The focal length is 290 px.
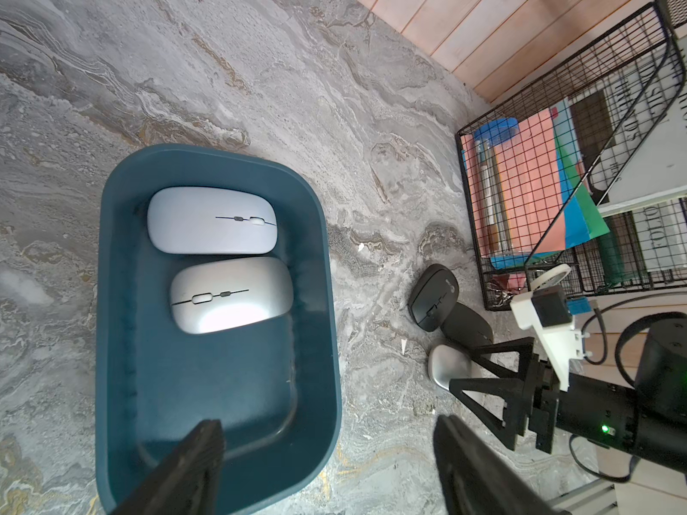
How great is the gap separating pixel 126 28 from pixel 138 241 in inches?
7.63

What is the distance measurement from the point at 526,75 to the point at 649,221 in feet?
1.132

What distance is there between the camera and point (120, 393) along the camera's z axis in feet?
0.605

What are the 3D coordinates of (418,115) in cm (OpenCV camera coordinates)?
(12.2, -21.7, 48.5)

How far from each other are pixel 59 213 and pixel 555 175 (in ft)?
1.995

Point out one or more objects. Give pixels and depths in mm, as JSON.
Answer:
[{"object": "pale bluish-white mouse", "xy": [211, 221], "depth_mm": 248}, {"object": "silver-grey mouse", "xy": [232, 294], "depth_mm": 246}, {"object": "storage box", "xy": [214, 162], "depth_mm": 232}]

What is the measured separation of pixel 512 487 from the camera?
2.50 inches

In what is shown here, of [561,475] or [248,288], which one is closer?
[248,288]

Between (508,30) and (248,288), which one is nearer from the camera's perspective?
(248,288)

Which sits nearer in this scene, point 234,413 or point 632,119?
point 234,413

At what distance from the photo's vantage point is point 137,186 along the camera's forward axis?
0.704 feet

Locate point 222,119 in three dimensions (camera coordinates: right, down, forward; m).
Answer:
(-0.128, -0.134, 0.298)

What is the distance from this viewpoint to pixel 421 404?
1.232ft

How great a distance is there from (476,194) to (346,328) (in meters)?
0.335

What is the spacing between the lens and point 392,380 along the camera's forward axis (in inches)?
14.09

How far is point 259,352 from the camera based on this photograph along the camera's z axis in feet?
0.899

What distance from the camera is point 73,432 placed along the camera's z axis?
0.631ft

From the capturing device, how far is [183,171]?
0.232m
